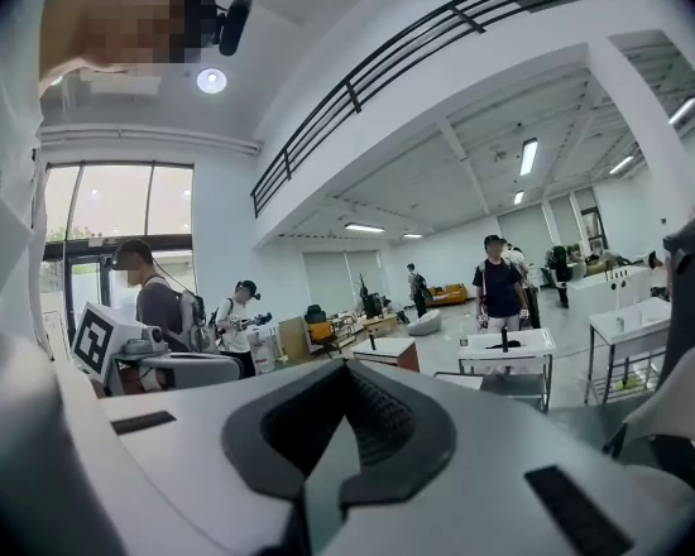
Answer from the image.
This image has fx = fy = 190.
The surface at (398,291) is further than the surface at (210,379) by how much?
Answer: 6.07 m, approximately.
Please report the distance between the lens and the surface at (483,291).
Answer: Maybe 1.90 m.
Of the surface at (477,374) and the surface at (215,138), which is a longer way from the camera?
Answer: My answer is the surface at (215,138).
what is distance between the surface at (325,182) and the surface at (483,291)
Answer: The distance is about 2.21 m.
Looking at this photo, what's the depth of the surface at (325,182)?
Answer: The depth is 2.05 m.
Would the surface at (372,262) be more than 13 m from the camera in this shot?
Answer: No
